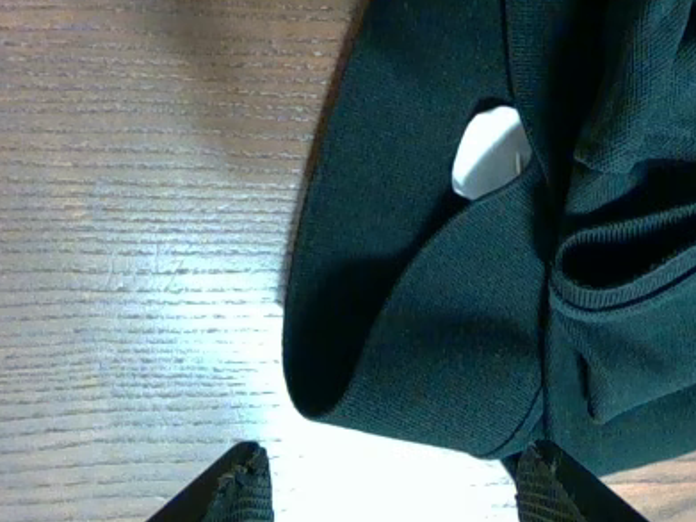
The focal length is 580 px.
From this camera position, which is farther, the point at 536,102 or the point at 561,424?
the point at 561,424

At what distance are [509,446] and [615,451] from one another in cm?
3.9

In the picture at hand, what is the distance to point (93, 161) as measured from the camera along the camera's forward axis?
16.1 centimetres

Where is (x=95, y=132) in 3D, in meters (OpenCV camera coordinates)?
(-0.066, -0.034, 0.158)

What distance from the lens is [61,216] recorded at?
0.541ft

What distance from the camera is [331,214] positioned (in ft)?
0.550

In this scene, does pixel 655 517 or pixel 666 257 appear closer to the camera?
pixel 666 257

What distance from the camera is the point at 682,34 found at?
12.8cm

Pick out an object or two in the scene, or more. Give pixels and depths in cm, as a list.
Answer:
- tag [490, 148]: 16.3 cm
- garment [641, 212]: 14.6 cm

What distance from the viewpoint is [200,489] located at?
75 mm

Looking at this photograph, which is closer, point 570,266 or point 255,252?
point 570,266

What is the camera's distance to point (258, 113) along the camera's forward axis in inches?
6.32

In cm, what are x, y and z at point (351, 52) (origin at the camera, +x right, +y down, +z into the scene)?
(0.1, -5.6, 15.7)

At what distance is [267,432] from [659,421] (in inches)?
5.15

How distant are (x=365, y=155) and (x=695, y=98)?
0.084 m

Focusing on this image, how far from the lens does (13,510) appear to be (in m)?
0.195

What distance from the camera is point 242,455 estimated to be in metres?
0.087

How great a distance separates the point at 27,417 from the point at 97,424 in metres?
0.020
